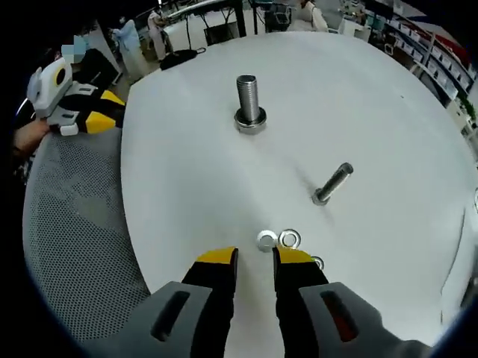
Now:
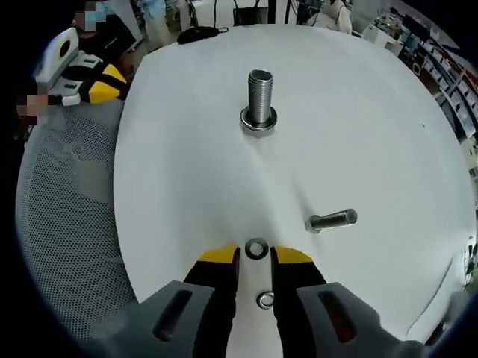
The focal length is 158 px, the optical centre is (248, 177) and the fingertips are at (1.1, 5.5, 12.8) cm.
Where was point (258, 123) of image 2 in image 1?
[251, 121]
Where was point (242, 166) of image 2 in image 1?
[244, 160]
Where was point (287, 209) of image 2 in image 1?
[292, 190]
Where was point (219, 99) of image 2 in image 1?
[212, 109]
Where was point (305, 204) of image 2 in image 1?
[308, 183]
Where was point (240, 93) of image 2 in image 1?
[230, 100]
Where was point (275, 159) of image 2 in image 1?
[272, 150]
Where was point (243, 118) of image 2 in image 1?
[237, 119]
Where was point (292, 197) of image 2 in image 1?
[294, 178]
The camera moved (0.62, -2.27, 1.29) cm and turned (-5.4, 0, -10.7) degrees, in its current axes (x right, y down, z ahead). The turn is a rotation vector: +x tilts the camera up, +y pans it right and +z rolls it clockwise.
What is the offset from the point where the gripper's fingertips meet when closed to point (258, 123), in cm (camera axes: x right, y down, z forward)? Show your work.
Same point in image 1: (251, 121)
Lens distortion: small
Without the rotation = (251, 121) rotated by (5.4, 0, 10.7) degrees = (263, 105)
Parallax in y = 105 - 123 = -18 px
Pixels from centre = 105 - 177 = -72 px
Depth = (focal length · move down - pixels from centre · move ahead) / parallax = (158 · (-2.27) - (-72) · 1.29) / (-18) = (-358.66 - (-92.88)) / (-18) = -265.78 / (-18) = 14.8 cm
Right of the camera ≈ 1.0 cm
Down from the camera ≈ -5.3 cm
From the fingertips = (right, down, depth) - fingertips = (1.0, -5.3, 14.8) - (1.1, 5.5, 12.8) = (-0.1, -10.8, 2.0) cm
Between the fingers? no
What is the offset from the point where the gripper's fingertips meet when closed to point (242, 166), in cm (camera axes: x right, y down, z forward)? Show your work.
Same point in image 1: (244, 160)
Lens distortion: small
Without the rotation = (244, 160) rotated by (5.4, 0, 10.7) degrees = (249, 144)
Parallax in y = 144 - 166 = -22 px
Pixels from centre = 144 - 177 = -33 px
Depth = (focal length · move down - pixels from centre · move ahead) / parallax = (158 · (-2.27) - (-33) · 1.29) / (-22) = (-358.66 - (-42.57)) / (-22) = -316.09 / (-22) = 14.4 cm
Right of the camera = (x - centre x) · depth / focal length = (242 - 248) · 14.4 / 158 = -0.5 cm
Down from the camera = (y - centre y) · depth / focal length = (166 - 177) · 14.4 / 158 = -1.0 cm
From the fingertips = (right, down, depth) - fingertips = (-0.5, -1.0, 14.4) - (1.1, 5.5, 12.8) = (-1.6, -6.5, 1.6) cm
Between the fingers? no
